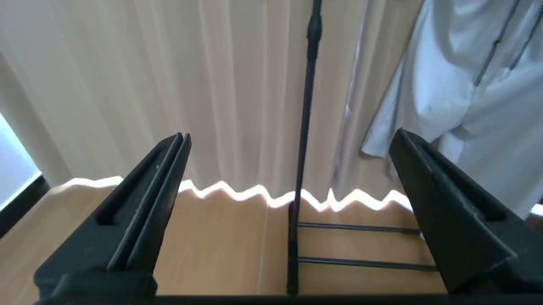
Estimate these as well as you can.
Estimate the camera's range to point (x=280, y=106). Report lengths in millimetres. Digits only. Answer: 1018
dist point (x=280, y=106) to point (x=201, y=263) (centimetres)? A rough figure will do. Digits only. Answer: 71
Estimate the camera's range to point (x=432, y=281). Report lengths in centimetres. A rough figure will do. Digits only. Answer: 104
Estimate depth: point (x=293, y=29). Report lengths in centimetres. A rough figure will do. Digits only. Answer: 84
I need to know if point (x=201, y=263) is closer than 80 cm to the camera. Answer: No.
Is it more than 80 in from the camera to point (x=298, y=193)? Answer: No.
